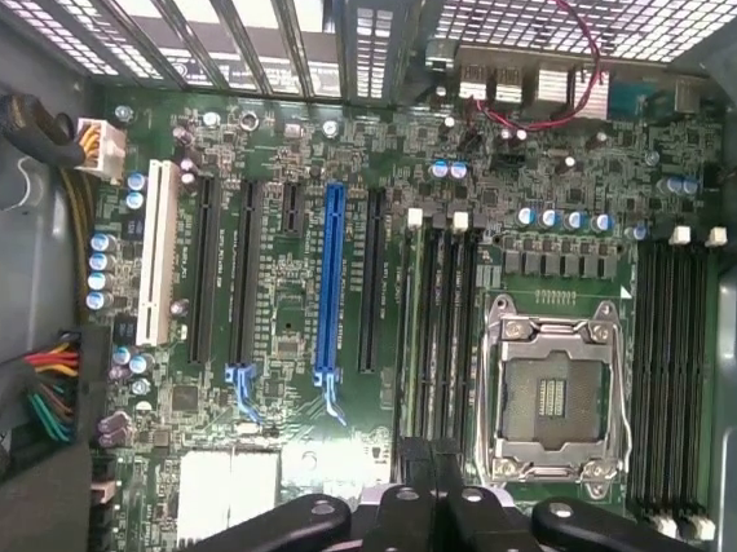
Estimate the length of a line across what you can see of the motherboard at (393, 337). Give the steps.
Actual size ≈ 26.4 cm
Edge pixels: (113, 328), (640, 345)
Size in the image = √((640 − 113)² + (345 − 328)²) = 527 px
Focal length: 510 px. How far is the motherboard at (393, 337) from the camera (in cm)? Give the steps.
Distance = focal length × actual size ÷ size in the image = 510 × 26.4 ÷ 527 = 25.5 cm
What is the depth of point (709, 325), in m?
0.270
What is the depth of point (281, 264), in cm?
25.2
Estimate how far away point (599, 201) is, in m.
0.268
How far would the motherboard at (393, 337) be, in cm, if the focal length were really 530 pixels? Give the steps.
Distance = focal length × actual size ÷ size in the image = 530 × 26.4 ÷ 527 = 26.6 cm
